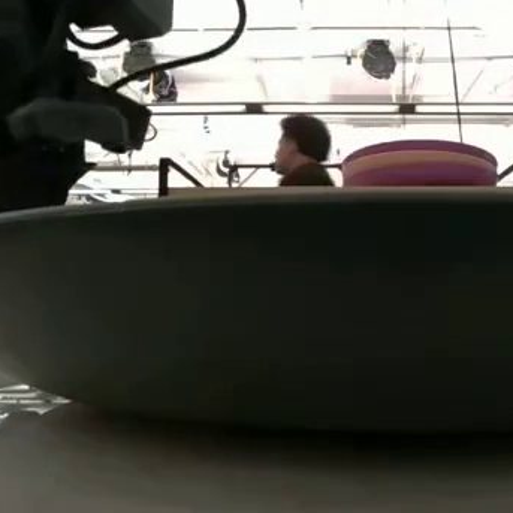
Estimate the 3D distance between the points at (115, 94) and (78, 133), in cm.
9.7
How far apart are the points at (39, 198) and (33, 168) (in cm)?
2.1
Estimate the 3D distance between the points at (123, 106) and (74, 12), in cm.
7.0
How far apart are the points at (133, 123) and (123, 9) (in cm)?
8.6
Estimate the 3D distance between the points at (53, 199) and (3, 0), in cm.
12.4
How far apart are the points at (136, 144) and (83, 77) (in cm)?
5.6
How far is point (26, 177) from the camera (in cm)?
31.3
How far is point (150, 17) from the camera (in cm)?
30.7
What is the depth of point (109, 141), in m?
0.282
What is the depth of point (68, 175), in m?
0.324
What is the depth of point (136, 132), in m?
0.365
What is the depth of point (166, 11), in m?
0.319
